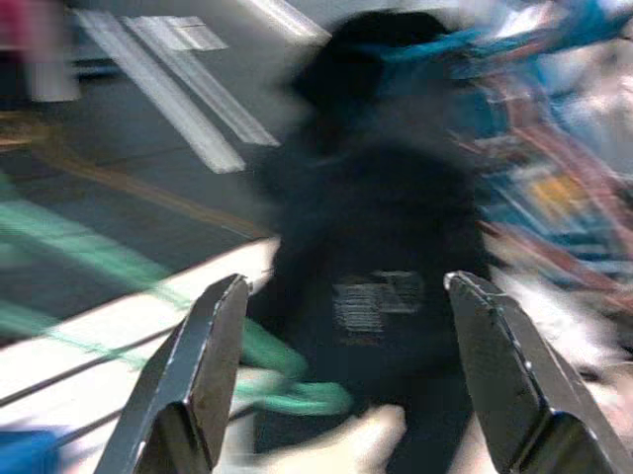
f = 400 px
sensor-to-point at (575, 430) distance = 0.065 m
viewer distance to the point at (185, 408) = 0.068 m
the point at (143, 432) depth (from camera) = 0.062 m
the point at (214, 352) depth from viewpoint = 0.081 m
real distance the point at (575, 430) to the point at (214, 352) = 0.065 m
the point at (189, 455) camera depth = 0.070 m
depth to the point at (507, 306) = 0.086 m
